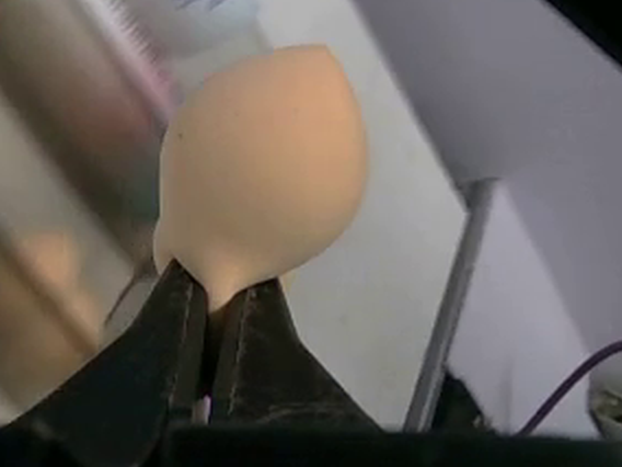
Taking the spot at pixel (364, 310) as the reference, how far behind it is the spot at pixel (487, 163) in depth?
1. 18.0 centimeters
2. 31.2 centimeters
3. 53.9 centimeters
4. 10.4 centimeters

1

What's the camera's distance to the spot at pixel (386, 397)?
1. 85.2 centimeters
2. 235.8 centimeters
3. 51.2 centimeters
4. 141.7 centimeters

3

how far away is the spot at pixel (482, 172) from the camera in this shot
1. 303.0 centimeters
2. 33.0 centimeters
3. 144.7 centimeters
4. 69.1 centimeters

4

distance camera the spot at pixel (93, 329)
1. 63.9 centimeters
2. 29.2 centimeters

2

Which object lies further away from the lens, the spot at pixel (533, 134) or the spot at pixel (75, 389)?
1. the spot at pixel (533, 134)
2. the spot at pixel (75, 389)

1

